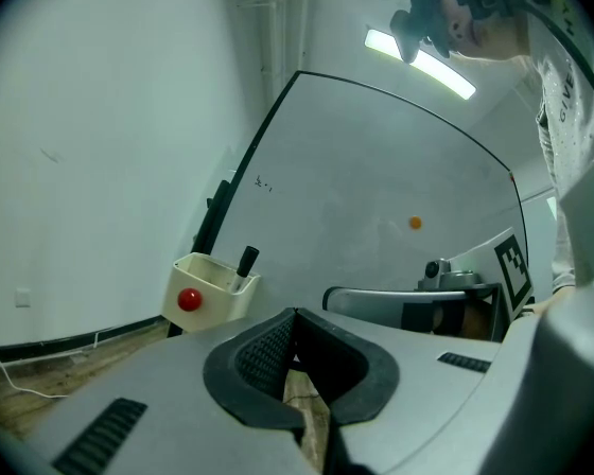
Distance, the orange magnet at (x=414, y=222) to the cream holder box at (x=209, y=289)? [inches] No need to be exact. 18in
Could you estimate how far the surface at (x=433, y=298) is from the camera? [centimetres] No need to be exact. 8cm
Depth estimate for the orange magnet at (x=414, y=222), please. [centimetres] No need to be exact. 36cm
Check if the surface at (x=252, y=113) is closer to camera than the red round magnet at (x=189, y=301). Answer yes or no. no
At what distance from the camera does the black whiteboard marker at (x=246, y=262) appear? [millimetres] 211mm
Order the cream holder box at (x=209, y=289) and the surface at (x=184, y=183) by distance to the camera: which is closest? the cream holder box at (x=209, y=289)
